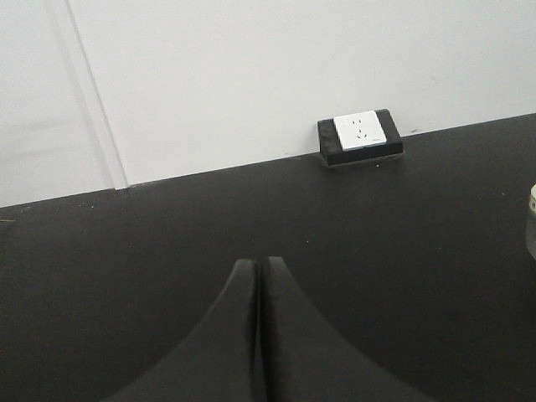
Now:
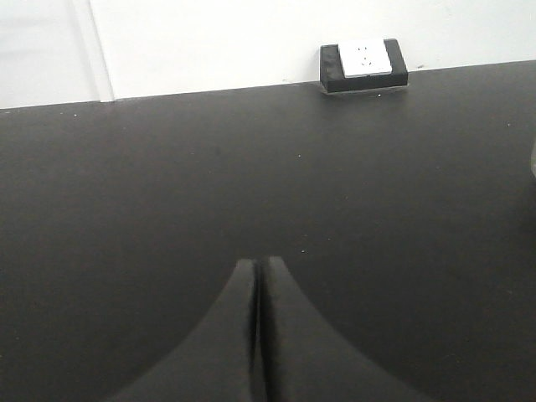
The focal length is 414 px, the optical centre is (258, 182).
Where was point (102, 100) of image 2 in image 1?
[116, 187]
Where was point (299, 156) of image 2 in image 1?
[306, 240]
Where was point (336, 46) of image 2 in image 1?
[331, 120]
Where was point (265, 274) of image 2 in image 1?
on the gripper
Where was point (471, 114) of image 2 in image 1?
[466, 182]
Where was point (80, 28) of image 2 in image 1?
[94, 126]
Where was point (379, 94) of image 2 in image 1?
[377, 164]
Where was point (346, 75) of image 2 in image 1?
[344, 148]
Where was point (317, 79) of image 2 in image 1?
[318, 151]
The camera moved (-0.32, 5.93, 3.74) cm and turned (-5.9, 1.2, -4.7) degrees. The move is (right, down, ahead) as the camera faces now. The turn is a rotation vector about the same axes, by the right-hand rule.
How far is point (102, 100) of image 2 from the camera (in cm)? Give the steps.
Same point in image 1: (116, 187)
Lens distortion: small
Corrected for the turn = (116, 187) rotated by (5.9, -1.2, 4.7) degrees = (107, 132)
Parallax in y = 132 - 100 = 32 px
Pixels from centre = 132 - 182 = -50 px
Depth = (focal length * move down - pixels from centre * move ahead) / parallax = (414 * 5.93 - (-50) * 3.74) / 32 = (2455.02 - (-187)) / 32 = 2642.02 / 32 = 82.6 cm
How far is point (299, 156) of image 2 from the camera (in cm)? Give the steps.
Same point in image 1: (306, 240)
Lens distortion: small
Corrected for the turn = (306, 240) rotated by (5.9, -1.2, 4.7) degrees = (294, 200)
Parallax in y = 200 - 156 = 44 px
Pixels from centre = 200 - 182 = 18 px
Depth = (focal length * move down - pixels from centre * move ahead) / parallax = (414 * 5.93 - 18 * 3.74) / 44 = (2455.02 - 67.32) / 44 = 2387.7 / 44 = 54.3 cm
